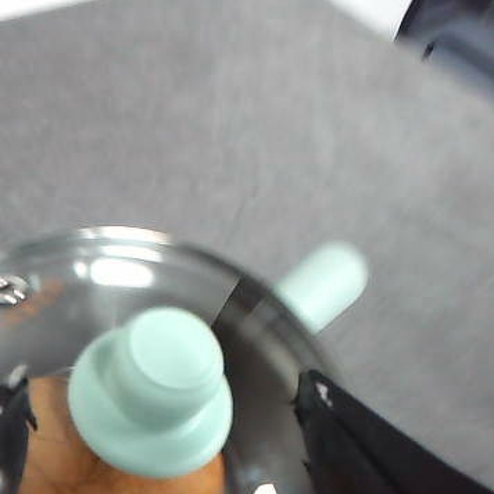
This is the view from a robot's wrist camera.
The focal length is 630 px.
> I need the approach-axis distance from the fingertips to the lid at pixel (x=31, y=304).
[1] 10.5 cm
[2] 22.9 cm
[3] 4.9 cm
[4] 2.2 cm
1
> Is the lid at pixel (x=31, y=304) left or right of the gripper, and by how much?
[1] right: 5.1 cm
[2] left: 5.1 cm
2
